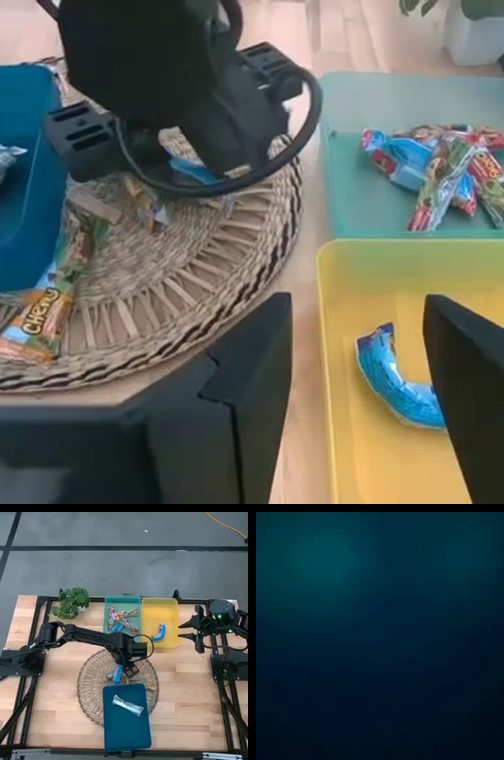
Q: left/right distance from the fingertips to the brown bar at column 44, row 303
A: 20.0 centimeters left
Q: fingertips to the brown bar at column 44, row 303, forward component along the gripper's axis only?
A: 18.4 centimeters
